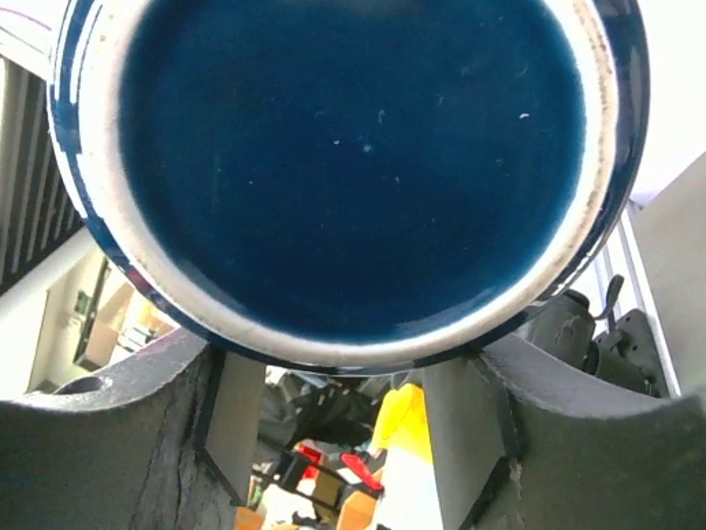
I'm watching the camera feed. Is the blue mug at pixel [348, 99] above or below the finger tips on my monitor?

above

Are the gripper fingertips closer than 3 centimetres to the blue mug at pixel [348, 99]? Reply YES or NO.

NO

